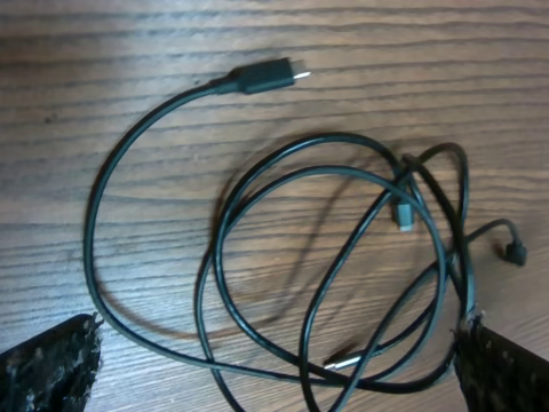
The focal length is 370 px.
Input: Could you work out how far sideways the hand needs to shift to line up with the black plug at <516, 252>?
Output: 7.2 in to the right
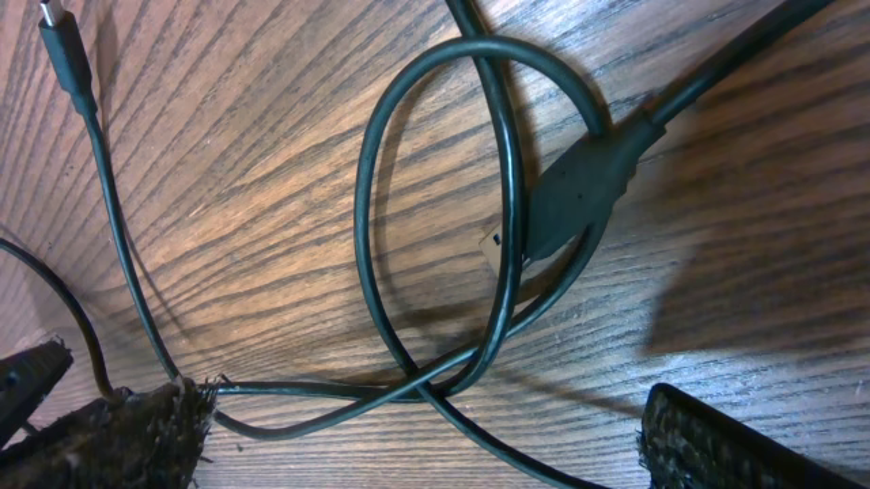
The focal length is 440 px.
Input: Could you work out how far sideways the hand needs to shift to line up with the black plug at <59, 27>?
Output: 4.7 in to the left
